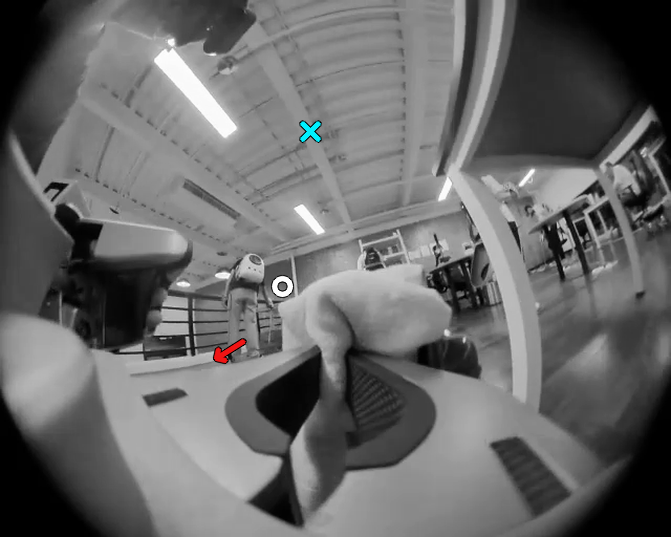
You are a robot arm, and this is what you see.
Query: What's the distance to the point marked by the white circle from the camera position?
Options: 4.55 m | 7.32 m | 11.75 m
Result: 4.55 m
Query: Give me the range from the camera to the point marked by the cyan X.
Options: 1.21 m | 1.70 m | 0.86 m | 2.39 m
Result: 1.70 m
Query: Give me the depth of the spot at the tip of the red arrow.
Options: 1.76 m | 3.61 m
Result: 1.76 m
